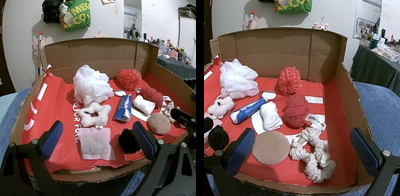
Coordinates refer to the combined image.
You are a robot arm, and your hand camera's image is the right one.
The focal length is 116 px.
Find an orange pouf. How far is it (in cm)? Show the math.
Location: (289, 80)
Edge pixels: (279, 76), (299, 84)
Size in the image = √((299 - 279)² + (84 - 76)²) = 22 px
True size ≈ 4.6 cm
Distance from the camera = focal length × true size / size in the image = 116 × 4.6 / 22 = 24.3 cm
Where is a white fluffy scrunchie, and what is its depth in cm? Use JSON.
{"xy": [221, 108], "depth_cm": 17.3}
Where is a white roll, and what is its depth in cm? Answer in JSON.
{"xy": [271, 115], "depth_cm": 17.4}
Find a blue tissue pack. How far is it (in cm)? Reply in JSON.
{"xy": [249, 111], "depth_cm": 18.2}
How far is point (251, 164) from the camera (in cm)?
12.1
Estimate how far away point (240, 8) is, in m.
0.860
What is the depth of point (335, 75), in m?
0.274
